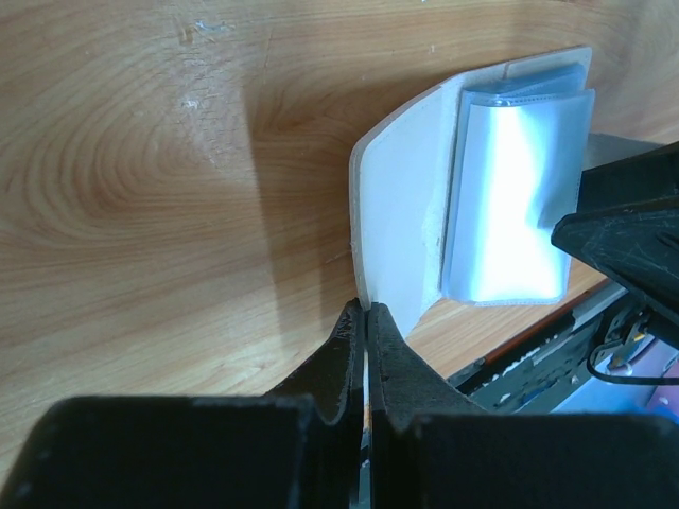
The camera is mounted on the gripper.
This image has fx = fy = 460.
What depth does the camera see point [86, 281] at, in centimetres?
12.5cm

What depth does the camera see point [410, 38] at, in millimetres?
145mm

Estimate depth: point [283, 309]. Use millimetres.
170mm

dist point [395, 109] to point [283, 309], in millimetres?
81mm

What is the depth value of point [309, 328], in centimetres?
18.2cm

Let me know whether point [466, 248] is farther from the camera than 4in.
yes

